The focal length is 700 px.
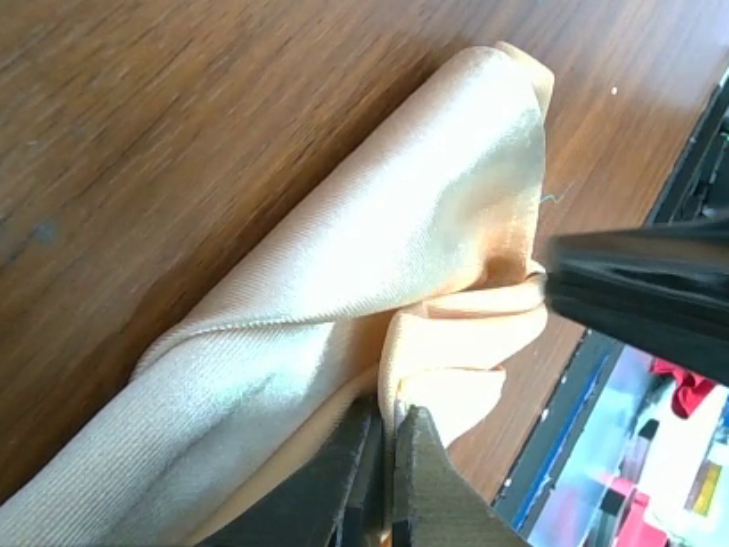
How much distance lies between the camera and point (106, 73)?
0.258ft

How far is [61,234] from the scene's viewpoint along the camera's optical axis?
0.266ft

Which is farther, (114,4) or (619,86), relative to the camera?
(619,86)

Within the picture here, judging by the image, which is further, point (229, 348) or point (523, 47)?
point (523, 47)

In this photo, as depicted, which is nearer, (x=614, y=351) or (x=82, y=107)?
(x=82, y=107)

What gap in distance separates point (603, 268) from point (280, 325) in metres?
0.053

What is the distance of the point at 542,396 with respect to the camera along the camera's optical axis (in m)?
0.342

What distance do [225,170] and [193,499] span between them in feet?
0.165

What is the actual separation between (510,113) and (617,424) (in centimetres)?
60.0

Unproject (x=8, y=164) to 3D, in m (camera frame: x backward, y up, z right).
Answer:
(-0.073, 0.011, -0.036)

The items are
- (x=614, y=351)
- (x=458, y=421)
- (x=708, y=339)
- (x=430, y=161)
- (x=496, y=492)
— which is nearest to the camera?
(x=708, y=339)

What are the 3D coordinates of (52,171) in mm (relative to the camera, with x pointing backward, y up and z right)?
(-77, 11, -33)

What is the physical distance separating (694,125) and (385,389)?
412mm

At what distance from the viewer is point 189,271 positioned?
0.100 metres

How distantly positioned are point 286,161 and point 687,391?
862mm

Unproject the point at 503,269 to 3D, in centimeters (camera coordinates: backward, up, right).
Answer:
(-15.8, 0.1, 3.2)

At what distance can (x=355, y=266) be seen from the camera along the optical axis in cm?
11.5

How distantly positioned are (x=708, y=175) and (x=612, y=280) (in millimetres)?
415

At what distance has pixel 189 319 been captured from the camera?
3.92 inches

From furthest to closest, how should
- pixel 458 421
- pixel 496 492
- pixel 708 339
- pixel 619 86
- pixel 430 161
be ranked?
1. pixel 496 492
2. pixel 619 86
3. pixel 458 421
4. pixel 430 161
5. pixel 708 339

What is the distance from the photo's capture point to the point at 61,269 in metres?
0.083

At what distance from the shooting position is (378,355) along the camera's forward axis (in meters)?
0.138

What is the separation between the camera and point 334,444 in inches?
4.44
